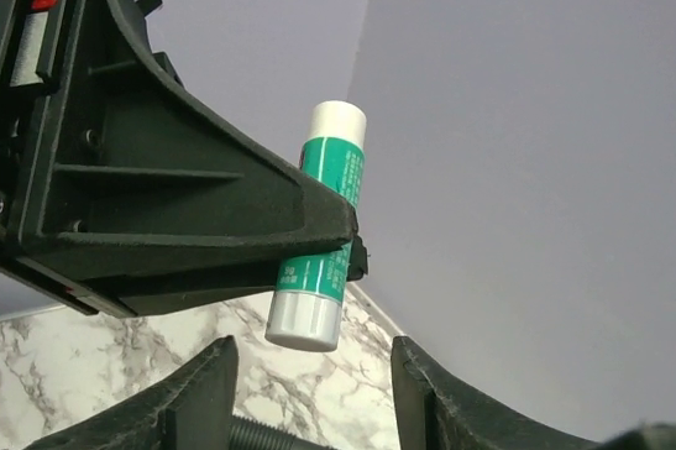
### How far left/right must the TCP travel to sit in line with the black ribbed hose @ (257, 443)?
Estimate: 2.9 in left.

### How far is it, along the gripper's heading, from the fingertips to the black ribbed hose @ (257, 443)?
Estimated 4.9 in.

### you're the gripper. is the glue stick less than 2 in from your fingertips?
Yes

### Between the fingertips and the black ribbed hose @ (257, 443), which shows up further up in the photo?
The fingertips are further up in the photo.

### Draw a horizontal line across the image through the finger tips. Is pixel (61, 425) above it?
No.

